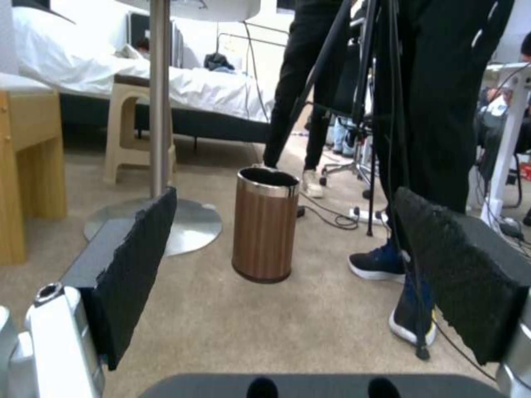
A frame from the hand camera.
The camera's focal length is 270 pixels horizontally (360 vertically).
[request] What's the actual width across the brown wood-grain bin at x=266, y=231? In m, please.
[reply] Around 0.220 m
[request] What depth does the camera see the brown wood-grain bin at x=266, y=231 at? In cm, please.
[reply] Around 92.3 cm
